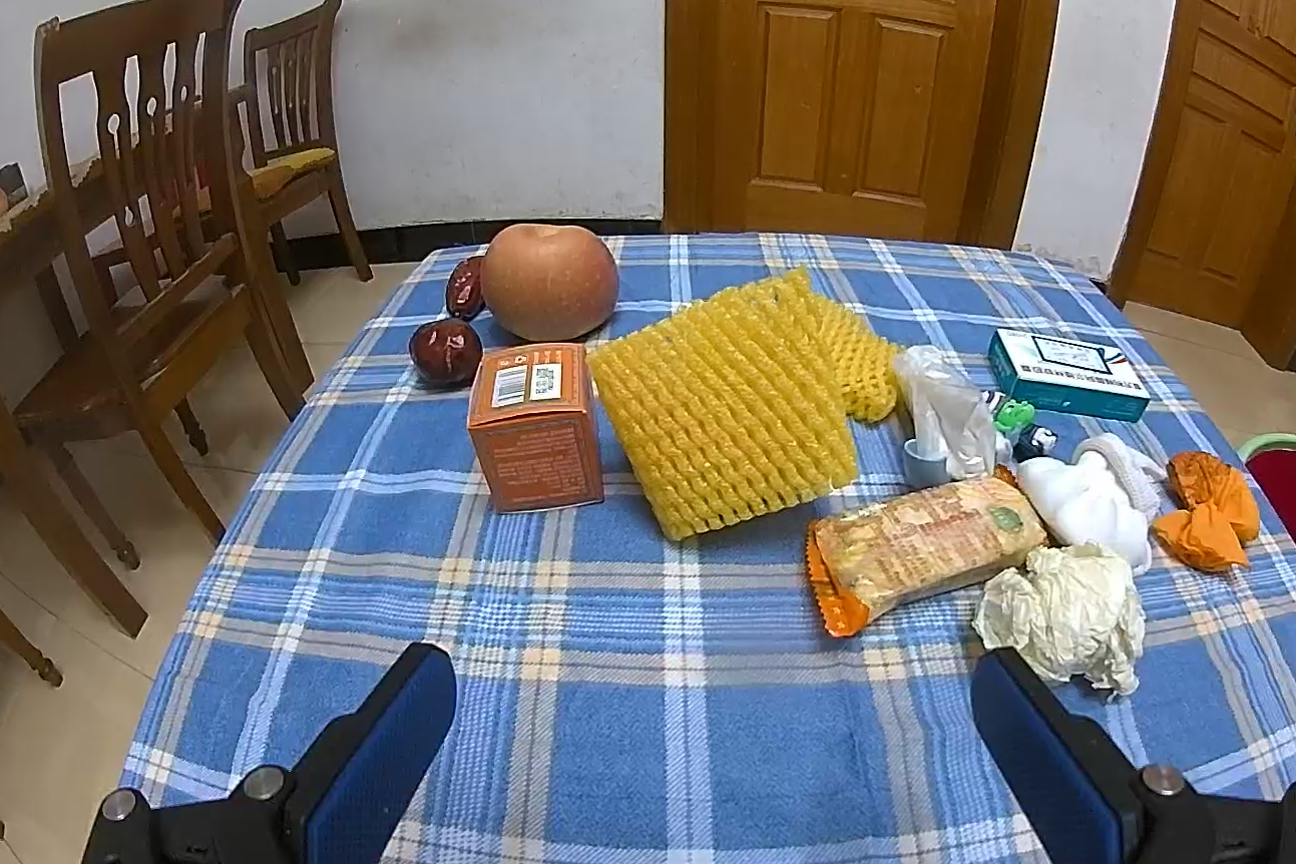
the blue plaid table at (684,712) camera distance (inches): 7.0
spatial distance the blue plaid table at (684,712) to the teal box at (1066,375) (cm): 25.8
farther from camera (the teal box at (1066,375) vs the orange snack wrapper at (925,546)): teal box
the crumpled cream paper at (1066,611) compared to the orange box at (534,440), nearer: crumpled cream paper
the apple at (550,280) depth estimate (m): 0.294
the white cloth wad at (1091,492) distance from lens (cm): 20.8
